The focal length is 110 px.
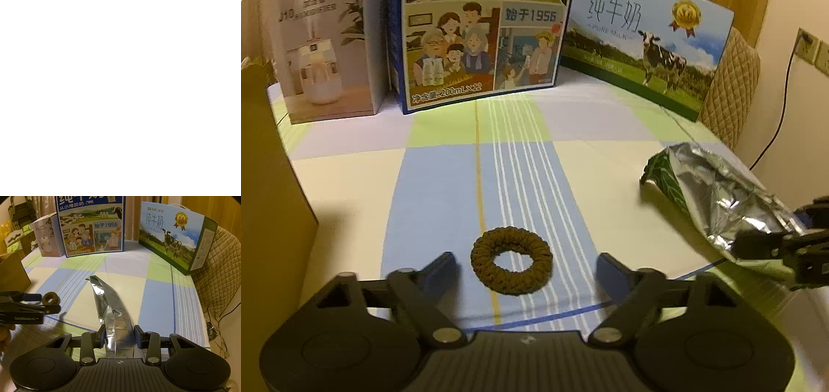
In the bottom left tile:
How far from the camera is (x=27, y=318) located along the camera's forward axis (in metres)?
0.12

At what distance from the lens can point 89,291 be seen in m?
0.26

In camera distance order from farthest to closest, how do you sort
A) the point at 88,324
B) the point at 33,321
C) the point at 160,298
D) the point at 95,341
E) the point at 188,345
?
1. the point at 160,298
2. the point at 88,324
3. the point at 33,321
4. the point at 95,341
5. the point at 188,345

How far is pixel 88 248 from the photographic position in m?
0.37

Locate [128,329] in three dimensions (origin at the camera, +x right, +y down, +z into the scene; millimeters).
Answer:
(9, 31, 118)

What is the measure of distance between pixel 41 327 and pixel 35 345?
4.4 centimetres

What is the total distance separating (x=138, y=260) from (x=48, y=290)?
29.6 centimetres

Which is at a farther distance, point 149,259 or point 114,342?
point 149,259

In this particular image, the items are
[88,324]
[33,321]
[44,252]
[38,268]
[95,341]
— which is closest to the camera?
[95,341]

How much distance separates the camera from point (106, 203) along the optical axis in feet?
0.82

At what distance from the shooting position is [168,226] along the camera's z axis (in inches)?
11.08

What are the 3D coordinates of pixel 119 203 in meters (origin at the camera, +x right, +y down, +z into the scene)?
(-0.003, -0.301, 0.255)

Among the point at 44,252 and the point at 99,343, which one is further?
the point at 44,252

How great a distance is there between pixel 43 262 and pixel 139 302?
1.372ft

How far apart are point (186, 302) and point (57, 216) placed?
0.46 metres

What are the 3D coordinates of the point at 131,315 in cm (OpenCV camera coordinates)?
(2.2, 2.9, 22.1)

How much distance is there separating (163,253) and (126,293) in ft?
0.75

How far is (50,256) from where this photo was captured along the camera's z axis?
0.40m

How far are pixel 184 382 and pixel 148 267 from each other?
33.4cm

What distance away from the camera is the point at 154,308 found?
233 mm

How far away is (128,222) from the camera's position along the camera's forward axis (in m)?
1.06

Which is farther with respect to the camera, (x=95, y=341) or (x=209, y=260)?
(x=209, y=260)

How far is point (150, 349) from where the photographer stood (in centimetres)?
6.7
